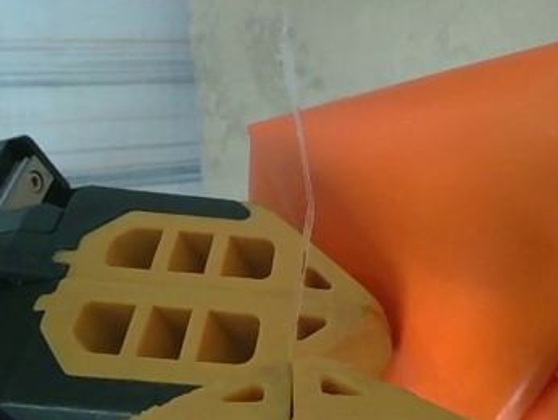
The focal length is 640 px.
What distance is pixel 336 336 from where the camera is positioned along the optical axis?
0.117 meters

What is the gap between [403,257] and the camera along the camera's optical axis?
0.385ft

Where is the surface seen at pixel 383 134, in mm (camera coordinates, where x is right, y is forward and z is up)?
(20, 120, 14)

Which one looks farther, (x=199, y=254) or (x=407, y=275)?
(x=199, y=254)

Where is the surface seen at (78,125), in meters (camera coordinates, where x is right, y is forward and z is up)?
(-0.219, 0.691, 0.093)

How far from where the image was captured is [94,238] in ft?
0.438

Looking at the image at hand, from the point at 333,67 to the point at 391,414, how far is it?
37.0cm

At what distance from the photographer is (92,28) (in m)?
0.689

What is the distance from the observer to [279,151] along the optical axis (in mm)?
165

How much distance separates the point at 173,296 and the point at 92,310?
1.5 centimetres

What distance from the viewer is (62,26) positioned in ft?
2.218

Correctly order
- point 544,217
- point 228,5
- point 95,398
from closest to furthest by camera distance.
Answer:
point 544,217 → point 95,398 → point 228,5

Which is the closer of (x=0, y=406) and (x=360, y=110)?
(x=0, y=406)

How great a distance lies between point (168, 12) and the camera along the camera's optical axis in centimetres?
71.9

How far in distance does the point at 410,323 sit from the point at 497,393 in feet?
0.076

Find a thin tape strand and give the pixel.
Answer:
(305, 178)

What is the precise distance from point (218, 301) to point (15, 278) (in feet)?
0.137

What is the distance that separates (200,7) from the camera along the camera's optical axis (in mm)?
650
